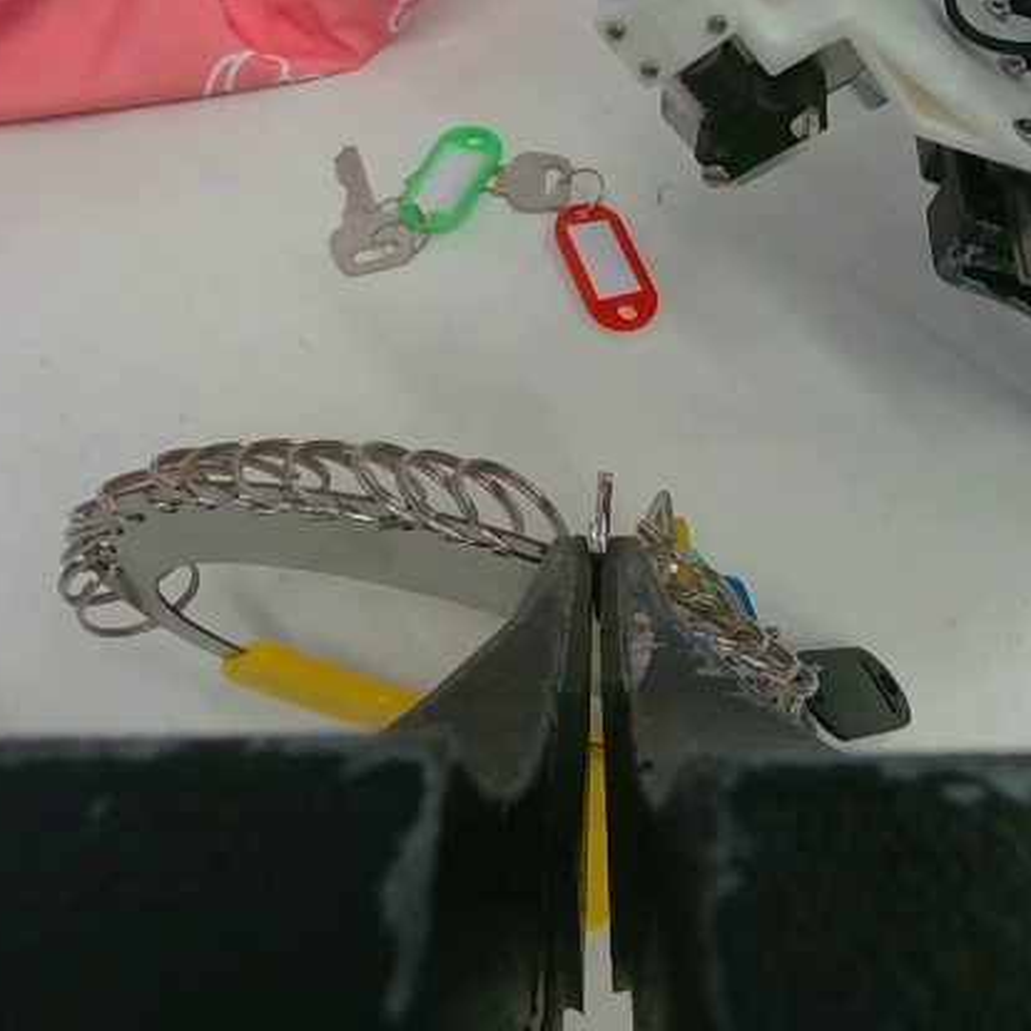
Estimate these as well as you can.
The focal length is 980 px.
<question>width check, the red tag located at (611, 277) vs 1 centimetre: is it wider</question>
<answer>yes</answer>
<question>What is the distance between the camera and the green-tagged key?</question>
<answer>31.2 centimetres</answer>
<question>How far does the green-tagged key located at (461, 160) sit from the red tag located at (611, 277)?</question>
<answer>6.6 centimetres</answer>
